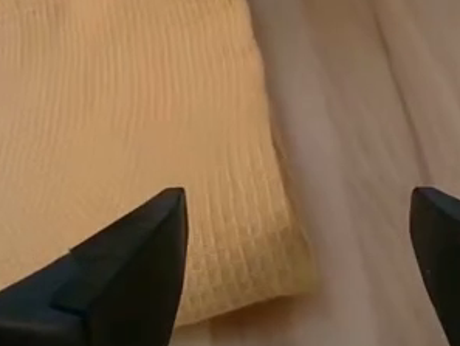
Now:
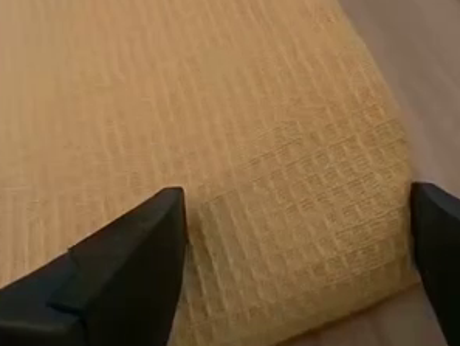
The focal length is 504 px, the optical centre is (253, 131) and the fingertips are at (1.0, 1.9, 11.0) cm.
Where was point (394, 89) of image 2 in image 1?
[320, 115]
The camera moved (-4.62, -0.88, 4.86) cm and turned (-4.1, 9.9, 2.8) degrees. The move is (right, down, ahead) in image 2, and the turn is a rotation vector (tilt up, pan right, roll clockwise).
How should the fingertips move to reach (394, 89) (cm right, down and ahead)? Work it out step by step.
In image 1: (320, 115)
Lens distortion: small
Without the rotation = (320, 115) rotated by (4.1, -9.9, -2.8) degrees = (231, 78)
Shift in x = 231 - 394 = -163 px
Pixels from centre = 231 - 253 = -22 px
Depth = (focal length × move right - pixels from centre × move ahead) / shift = (504 × (-4.62) - (-22) × 4.86) / (-163) = (-2328.48 - (-106.92)) / (-163) = -2221.56 / (-163) = 13.6 cm
Right of the camera = (x - centre x) × depth / focal length = (394 - 253) × 13.6 / 504 = 3.8 cm
Down from the camera = (y - centre y) × depth / focal length = (89 - 131) × 13.6 / 504 = -1.1 cm
From the fingertips = (right, down, depth) - fingertips = (3.8, -1.1, 13.6) - (1.0, 1.9, 11.0) = (2.8, -3.0, 2.6) cm
Between the fingers? no
